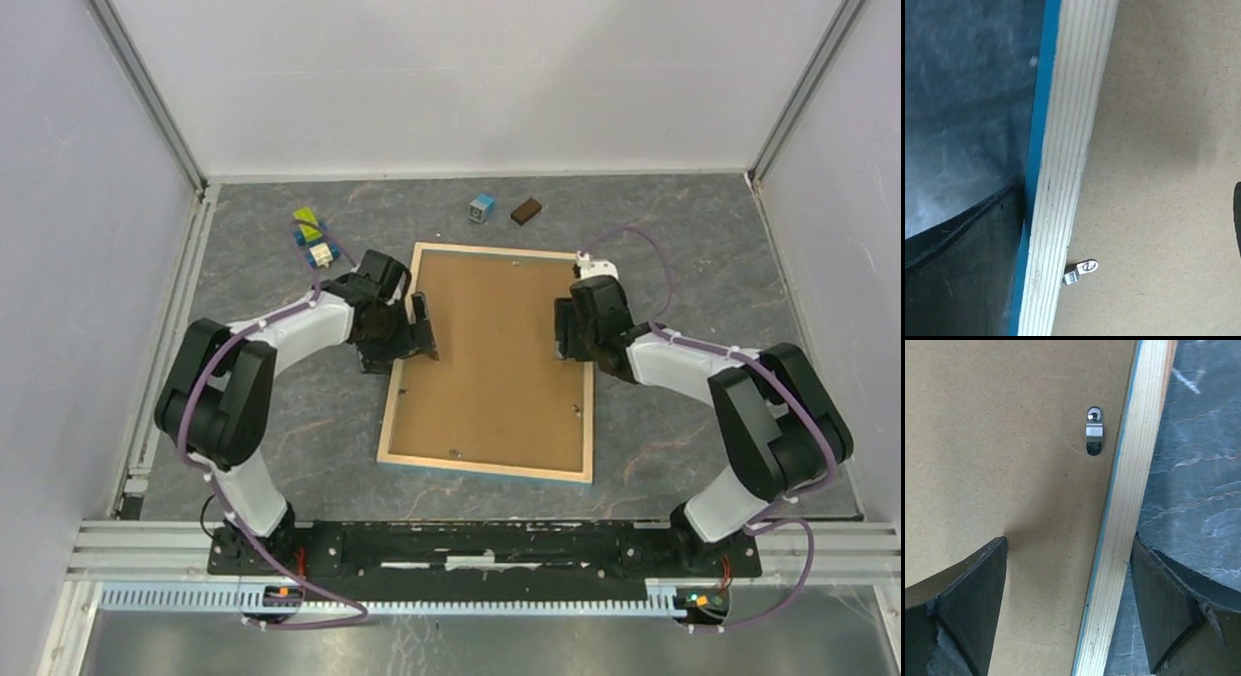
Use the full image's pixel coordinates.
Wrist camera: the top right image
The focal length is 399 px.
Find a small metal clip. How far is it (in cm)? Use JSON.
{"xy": [1081, 270], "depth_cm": 18.5}
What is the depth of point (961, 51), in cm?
11.5
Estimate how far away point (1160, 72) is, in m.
0.14
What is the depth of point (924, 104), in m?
0.12
